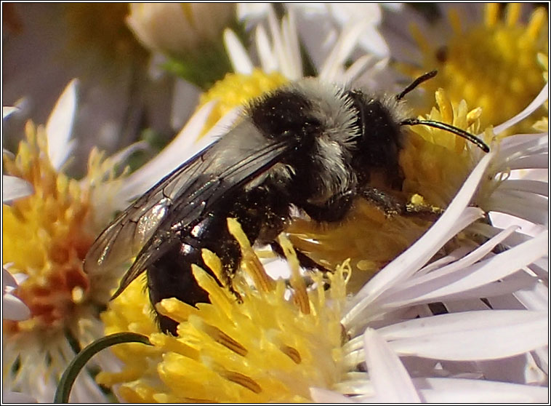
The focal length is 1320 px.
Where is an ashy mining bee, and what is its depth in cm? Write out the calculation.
Position in the image: (262, 182)
Edge pixels: (88, 270), (434, 72)
Span in pixels = √((434 − 88)² + (270 − 72)²) = 399 px
True span ≈ 1.6 cm
Depth = focal length × true span / span in pixels = 1320 × 1.6 / 399 = 5.3 cm
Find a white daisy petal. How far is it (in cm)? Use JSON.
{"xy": [424, 244], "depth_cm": 5.2}
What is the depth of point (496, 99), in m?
0.074
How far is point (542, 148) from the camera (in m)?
0.059
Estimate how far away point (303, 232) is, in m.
0.057
